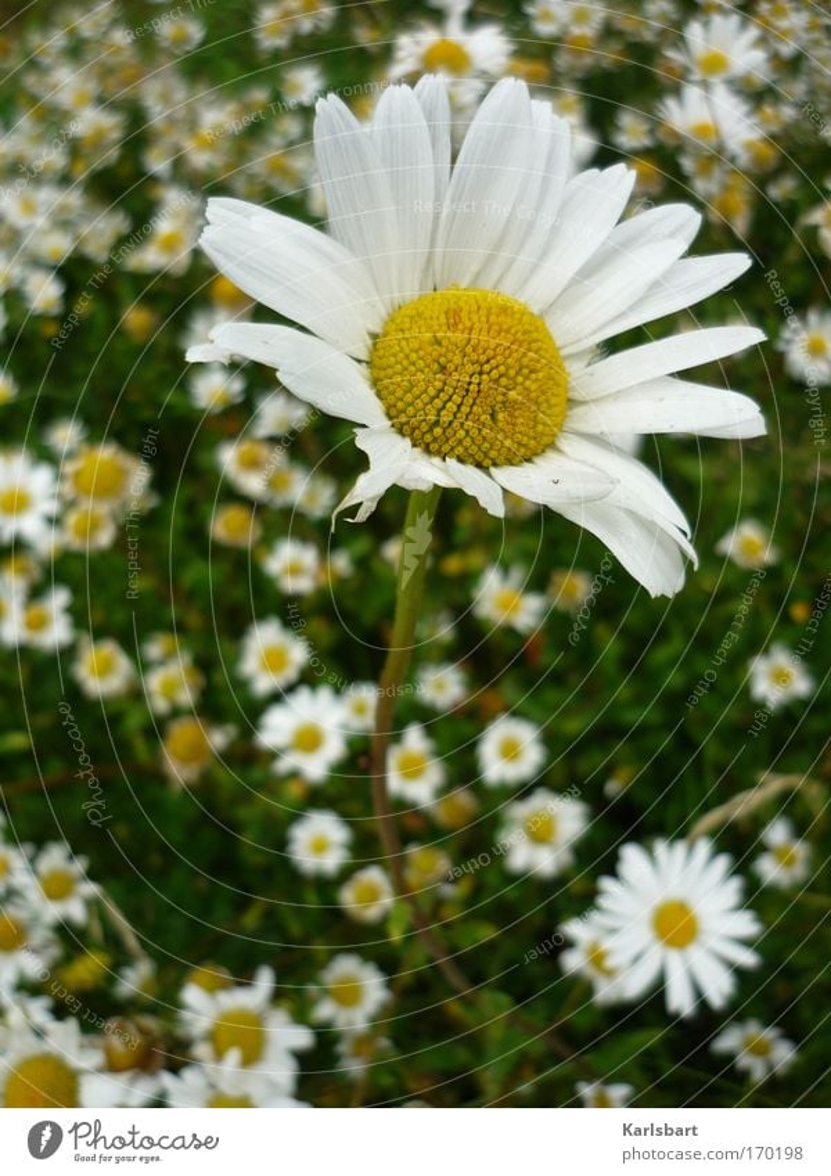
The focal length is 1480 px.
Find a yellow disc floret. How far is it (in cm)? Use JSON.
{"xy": [471, 377], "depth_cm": 10.6}
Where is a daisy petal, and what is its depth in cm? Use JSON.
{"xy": [485, 186], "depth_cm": 11.6}
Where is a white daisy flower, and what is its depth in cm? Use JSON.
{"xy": [488, 315], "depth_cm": 11.0}
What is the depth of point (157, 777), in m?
0.17
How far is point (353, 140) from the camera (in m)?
0.11
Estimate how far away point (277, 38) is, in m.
0.17
